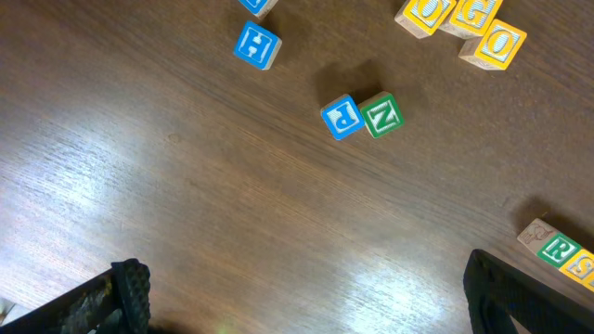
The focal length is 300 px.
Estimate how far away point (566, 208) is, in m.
0.31
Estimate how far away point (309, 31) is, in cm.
27.6
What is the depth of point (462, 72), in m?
0.28
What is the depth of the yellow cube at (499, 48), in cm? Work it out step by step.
Physical size ~ 3.4 cm
Endpoints: (477, 37), (514, 56)
Apparent size = sqrt((514 - 477)**2 + (56 - 37)**2) = 42 px
Distance from the camera = focal length * physical size / apparent size = 300 * 3.4 / 42 = 24.3 cm
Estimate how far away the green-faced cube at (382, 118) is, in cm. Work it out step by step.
Physical size ~ 3.3 cm
Endpoints: (373, 98), (389, 131)
Apparent size = sqrt((389 - 373)**2 + (131 - 98)**2) = 37 px
Distance from the camera = focal length * physical size / apparent size = 300 * 3.3 / 37 = 26.8 cm
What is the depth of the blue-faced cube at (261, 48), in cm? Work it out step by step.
Physical size ~ 3.2 cm
Endpoints: (241, 37), (275, 56)
Apparent size = sqrt((275 - 241)**2 + (56 - 37)**2) = 39 px
Distance from the camera = focal length * physical size / apparent size = 300 * 3.2 / 39 = 24.6 cm
